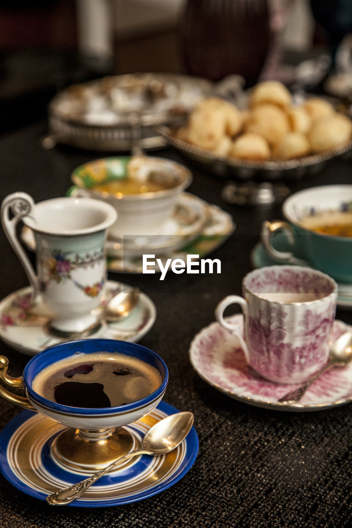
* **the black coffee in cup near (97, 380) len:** 0.07 m
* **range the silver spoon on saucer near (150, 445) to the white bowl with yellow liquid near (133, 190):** 0.30 m
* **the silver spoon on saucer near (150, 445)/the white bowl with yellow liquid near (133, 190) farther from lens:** the white bowl with yellow liquid
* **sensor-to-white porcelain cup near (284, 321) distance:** 0.55 m
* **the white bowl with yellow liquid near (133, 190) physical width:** 0.09 m
